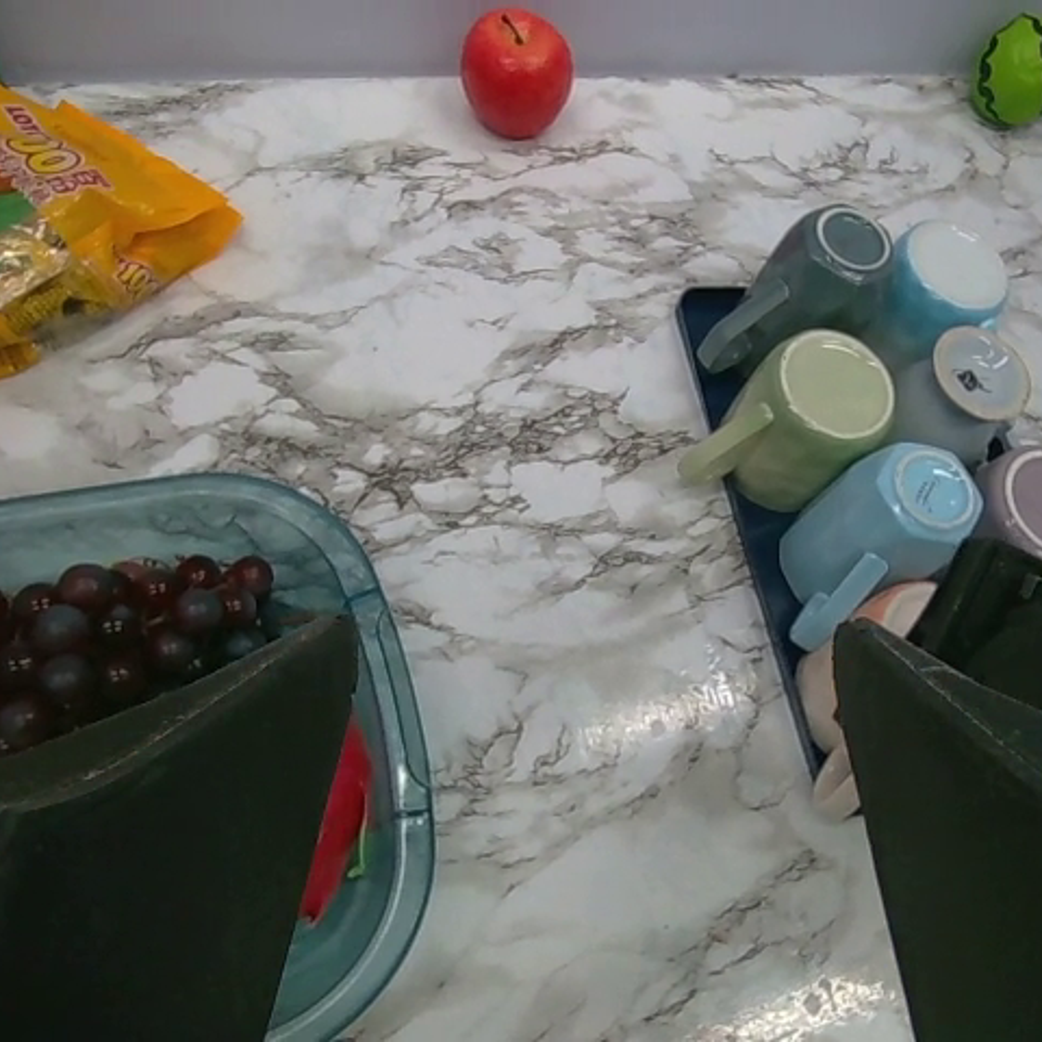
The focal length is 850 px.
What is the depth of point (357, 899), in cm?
36.5
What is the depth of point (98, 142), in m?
0.49
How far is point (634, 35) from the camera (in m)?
0.66
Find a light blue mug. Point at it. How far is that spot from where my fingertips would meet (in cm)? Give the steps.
Where the fingertips would meet: at (592, 638), depth ≈ 14.9 cm
Light blue mug: at (895, 515), depth ≈ 44.2 cm
Ahead = object depth − fingertip depth = 44.2 − 14.9 = 29.3 cm
Right of the fingertips ≈ 14.5 cm
Down from the fingertips ≈ -2.7 cm
Total distance = √(ahead² + right² + down²) = √(29.3² + 14.5² + (-2.7)²) = 32.8 cm
